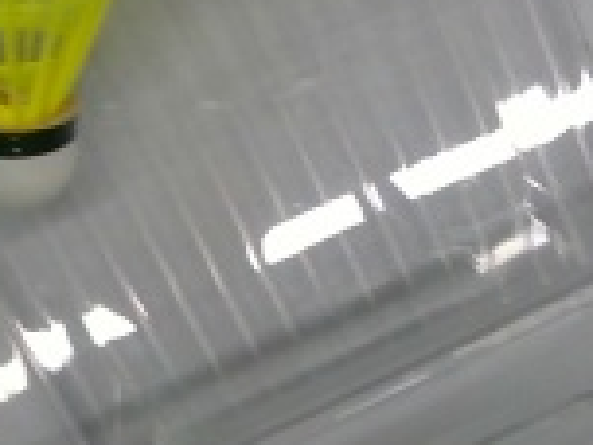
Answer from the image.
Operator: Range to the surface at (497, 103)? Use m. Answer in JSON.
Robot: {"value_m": 0.206}
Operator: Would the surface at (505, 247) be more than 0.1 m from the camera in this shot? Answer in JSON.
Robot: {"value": true}
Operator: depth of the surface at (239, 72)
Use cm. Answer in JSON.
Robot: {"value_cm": 19.2}
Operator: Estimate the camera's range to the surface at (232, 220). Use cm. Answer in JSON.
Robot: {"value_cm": 20.1}
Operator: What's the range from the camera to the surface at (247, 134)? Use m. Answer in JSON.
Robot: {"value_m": 0.196}
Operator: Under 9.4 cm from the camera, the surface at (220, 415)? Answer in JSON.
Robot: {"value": false}
